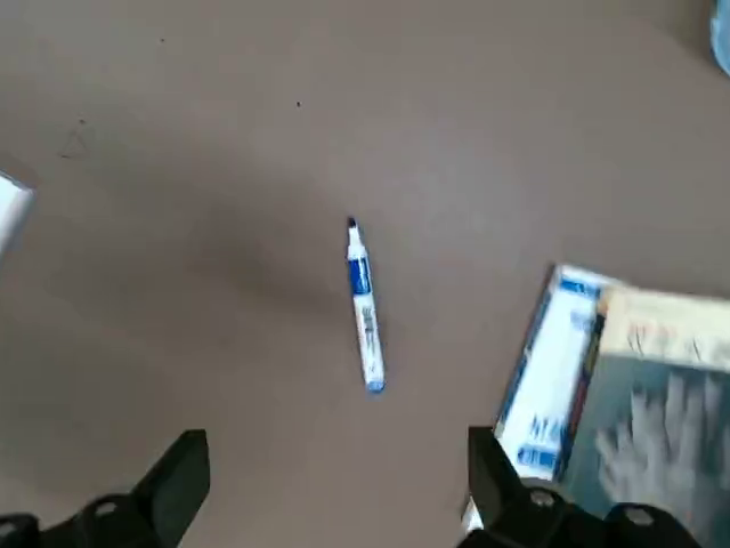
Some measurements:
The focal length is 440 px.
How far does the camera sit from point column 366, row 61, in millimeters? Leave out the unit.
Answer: 315
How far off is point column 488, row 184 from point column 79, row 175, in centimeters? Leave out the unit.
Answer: 30.2
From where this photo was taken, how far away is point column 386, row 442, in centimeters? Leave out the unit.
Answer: 36.5
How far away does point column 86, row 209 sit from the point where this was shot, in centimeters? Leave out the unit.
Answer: 32.4
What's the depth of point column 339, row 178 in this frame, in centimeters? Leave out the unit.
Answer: 32.8
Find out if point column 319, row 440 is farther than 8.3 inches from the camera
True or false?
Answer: True.
